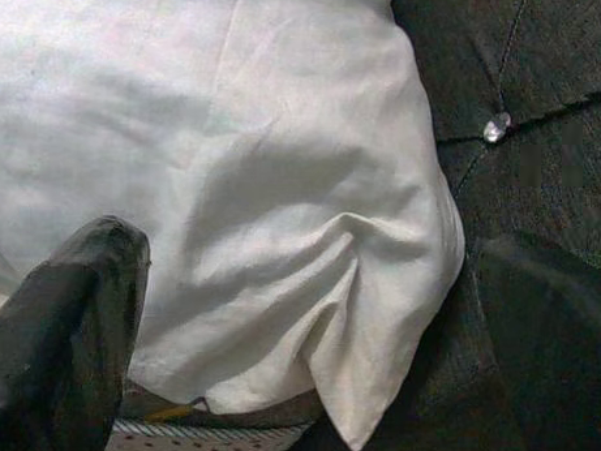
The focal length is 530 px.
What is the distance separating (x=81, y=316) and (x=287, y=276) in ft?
0.58

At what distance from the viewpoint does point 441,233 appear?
0.24 metres

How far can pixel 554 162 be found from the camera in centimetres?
25.9

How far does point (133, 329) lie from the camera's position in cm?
9.2

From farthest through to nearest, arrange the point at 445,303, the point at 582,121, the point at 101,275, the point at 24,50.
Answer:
the point at 445,303
the point at 582,121
the point at 24,50
the point at 101,275

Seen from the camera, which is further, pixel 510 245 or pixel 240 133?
pixel 240 133

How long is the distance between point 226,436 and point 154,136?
0.22m

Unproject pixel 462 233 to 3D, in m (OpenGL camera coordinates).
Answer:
(0.080, -0.004, -0.270)

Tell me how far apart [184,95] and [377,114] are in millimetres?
89

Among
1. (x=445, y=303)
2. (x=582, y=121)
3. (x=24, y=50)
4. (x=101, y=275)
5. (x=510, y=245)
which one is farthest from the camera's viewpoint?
(x=445, y=303)

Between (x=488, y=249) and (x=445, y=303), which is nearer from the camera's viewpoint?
(x=488, y=249)

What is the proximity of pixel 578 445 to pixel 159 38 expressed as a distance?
213 millimetres

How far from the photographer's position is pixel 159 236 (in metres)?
0.23

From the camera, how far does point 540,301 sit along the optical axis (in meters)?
0.08

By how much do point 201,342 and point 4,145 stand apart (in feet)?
0.40

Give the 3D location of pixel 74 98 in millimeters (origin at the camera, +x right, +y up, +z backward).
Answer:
(-92, 52, -211)

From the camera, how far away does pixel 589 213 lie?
0.23 metres

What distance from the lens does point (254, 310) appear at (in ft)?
0.80

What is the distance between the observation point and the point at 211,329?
0.806 ft

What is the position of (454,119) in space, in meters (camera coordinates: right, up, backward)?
(0.097, 0.068, -0.342)

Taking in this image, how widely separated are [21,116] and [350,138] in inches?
5.41

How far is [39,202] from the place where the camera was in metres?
0.22

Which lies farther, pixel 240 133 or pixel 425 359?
pixel 425 359
